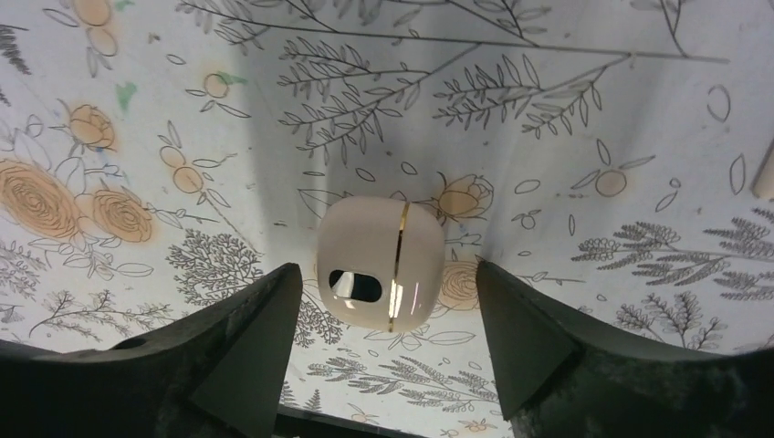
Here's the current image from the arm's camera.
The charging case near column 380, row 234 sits 27mm from the gripper's fingertips.
